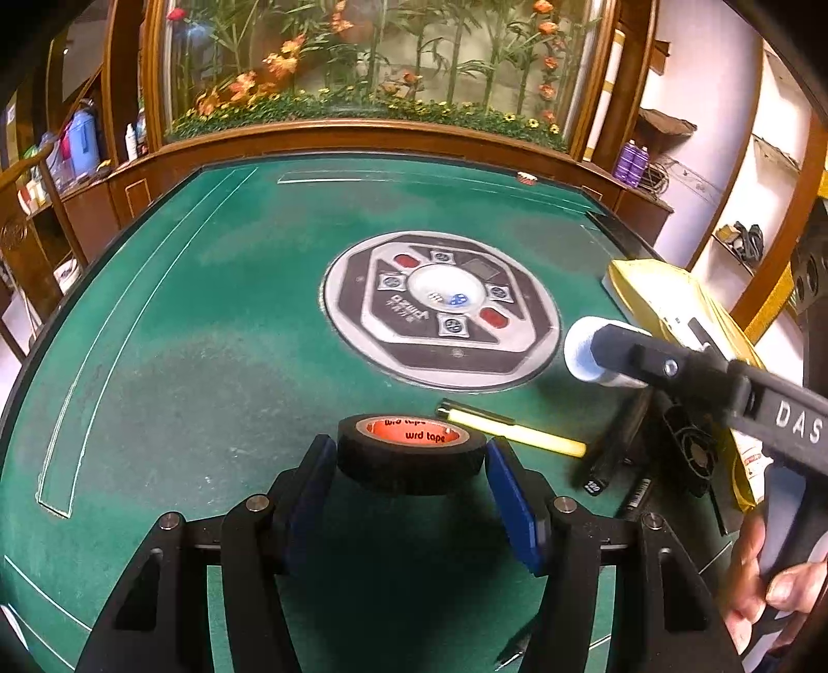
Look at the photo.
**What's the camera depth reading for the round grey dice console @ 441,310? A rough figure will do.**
Approx. 9 inches

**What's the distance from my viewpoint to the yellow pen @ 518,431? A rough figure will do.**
Approx. 6 inches

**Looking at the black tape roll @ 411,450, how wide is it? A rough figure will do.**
Approx. 2 inches

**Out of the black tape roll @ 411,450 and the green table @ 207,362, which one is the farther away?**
The green table

